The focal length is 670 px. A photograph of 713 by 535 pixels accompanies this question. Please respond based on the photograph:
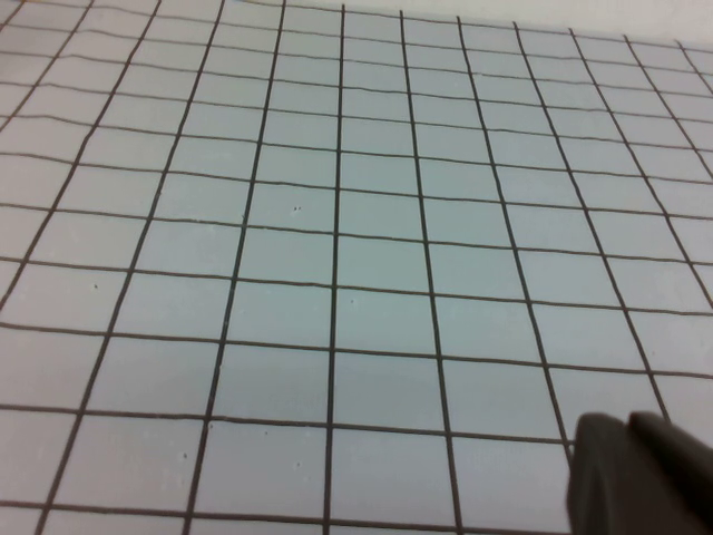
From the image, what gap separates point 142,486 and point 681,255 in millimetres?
400

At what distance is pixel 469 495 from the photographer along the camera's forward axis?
0.335 m

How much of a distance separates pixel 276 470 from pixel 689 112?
1.833 ft

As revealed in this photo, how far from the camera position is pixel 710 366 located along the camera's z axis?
422 mm

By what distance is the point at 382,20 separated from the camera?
71.9cm

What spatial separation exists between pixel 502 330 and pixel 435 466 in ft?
0.362

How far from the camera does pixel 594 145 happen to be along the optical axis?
595 mm

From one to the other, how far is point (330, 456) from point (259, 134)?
0.292 meters

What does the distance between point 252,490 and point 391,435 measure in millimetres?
77

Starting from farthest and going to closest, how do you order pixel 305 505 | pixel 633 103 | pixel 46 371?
pixel 633 103
pixel 46 371
pixel 305 505

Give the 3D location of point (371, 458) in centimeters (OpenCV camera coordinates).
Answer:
(0.9, 8.9, 34.2)

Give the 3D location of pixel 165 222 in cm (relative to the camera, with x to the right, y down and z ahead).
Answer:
(-12.6, -4.0, 45.1)

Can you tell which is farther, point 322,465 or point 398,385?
point 398,385

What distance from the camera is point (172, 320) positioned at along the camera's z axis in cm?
39.1

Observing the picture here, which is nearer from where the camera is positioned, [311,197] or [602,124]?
[311,197]

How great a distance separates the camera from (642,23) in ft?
2.522

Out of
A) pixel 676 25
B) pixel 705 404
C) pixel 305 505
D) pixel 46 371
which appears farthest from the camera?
pixel 676 25

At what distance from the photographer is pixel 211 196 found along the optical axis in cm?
47.6

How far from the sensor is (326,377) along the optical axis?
1.229 feet

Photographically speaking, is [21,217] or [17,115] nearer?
[21,217]

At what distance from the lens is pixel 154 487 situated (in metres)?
0.317

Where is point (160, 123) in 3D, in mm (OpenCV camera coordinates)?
(-151, -124, 531)

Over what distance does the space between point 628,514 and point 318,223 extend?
0.395 m
